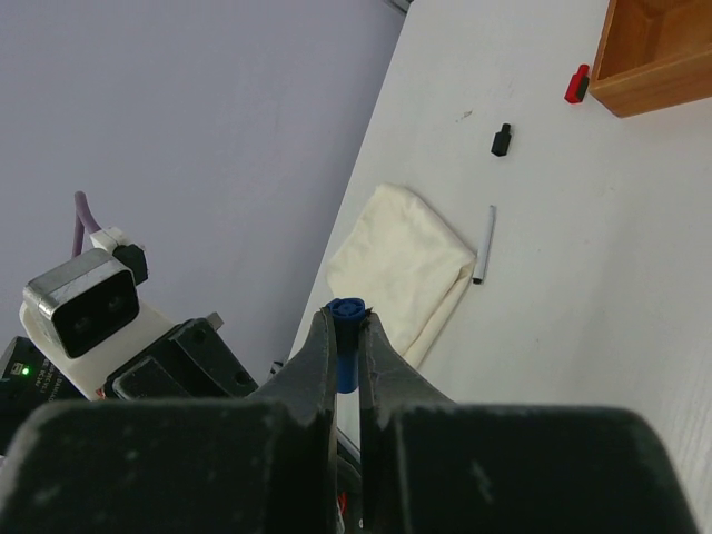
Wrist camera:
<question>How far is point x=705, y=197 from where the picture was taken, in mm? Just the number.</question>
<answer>286</answer>
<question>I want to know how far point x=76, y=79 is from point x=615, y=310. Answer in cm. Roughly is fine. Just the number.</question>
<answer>72</answer>
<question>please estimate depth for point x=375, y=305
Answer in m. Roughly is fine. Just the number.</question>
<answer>0.55</answer>
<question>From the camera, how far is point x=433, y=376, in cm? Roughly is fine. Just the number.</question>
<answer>45</answer>
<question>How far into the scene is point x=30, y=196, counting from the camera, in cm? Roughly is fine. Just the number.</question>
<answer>61</answer>
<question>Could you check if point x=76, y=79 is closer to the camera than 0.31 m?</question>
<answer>No.</answer>
